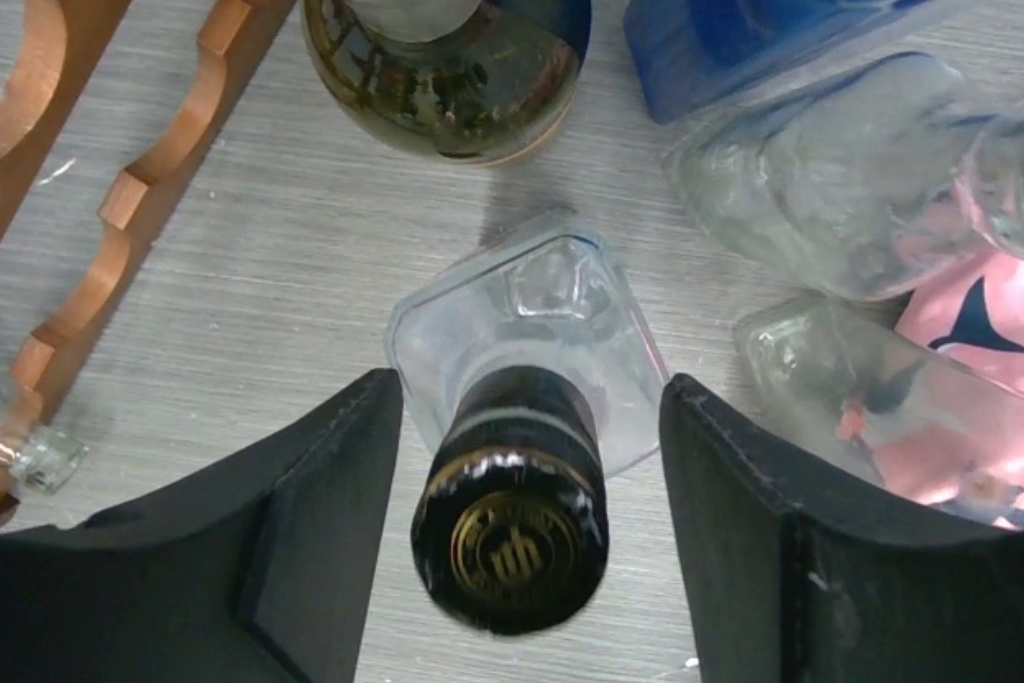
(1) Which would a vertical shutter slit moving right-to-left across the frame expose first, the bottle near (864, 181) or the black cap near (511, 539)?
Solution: The bottle.
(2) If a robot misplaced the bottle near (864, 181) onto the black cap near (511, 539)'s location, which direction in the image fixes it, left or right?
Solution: Right.
